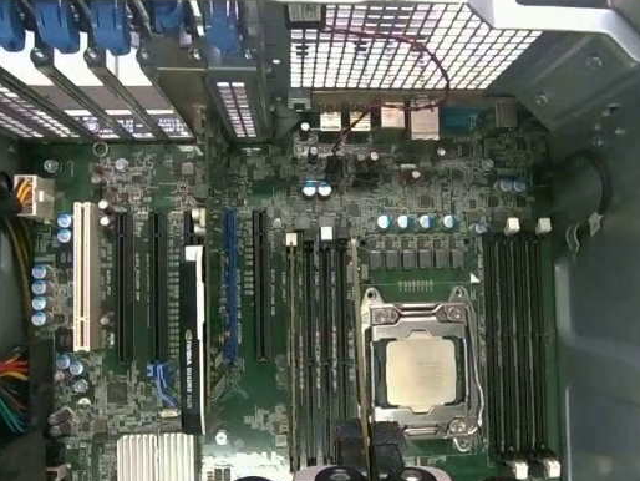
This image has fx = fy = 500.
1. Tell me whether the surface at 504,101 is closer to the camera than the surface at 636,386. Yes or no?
no
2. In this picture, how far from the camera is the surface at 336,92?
Depth: 28 centimeters.
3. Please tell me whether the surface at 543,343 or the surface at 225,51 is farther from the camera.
That's the surface at 543,343.
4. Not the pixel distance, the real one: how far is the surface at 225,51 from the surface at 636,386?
Best guess: 25 centimeters.
